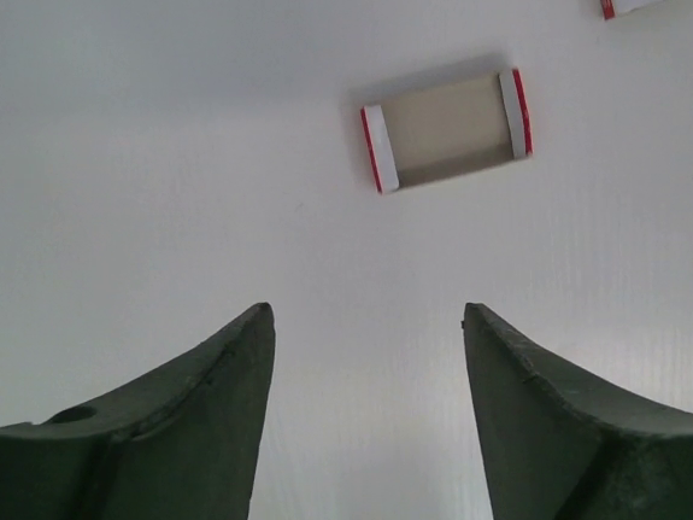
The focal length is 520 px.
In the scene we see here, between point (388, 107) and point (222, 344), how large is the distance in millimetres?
146

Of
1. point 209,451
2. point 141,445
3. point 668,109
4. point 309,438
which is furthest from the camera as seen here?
point 309,438

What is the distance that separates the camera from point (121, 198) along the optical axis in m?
0.239

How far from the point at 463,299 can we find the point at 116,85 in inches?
7.13

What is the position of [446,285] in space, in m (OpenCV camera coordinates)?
(0.047, 0.012, 0.243)

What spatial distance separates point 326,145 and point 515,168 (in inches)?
3.34

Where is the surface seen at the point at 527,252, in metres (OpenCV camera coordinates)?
(0.084, -0.003, 0.238)

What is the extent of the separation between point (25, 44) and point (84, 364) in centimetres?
14.7

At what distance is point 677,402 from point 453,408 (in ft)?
0.377

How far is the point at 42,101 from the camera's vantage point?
22.9 cm

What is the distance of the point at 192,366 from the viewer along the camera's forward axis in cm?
9.9

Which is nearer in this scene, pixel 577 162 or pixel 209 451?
pixel 209 451

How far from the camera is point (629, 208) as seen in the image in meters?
0.231

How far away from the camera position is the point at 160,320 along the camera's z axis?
0.253 m

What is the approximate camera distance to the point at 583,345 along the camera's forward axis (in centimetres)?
24.9

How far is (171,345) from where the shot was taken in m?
0.256

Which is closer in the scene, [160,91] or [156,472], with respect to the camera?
[156,472]

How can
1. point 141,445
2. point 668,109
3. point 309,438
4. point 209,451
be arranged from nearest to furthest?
point 141,445
point 209,451
point 668,109
point 309,438

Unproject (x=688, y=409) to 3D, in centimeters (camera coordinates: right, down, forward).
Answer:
(17.5, 7.7, 25.5)

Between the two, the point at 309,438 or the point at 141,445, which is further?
the point at 309,438

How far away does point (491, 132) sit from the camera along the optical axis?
0.224 metres

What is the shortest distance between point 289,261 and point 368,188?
49 millimetres

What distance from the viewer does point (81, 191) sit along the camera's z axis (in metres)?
0.239
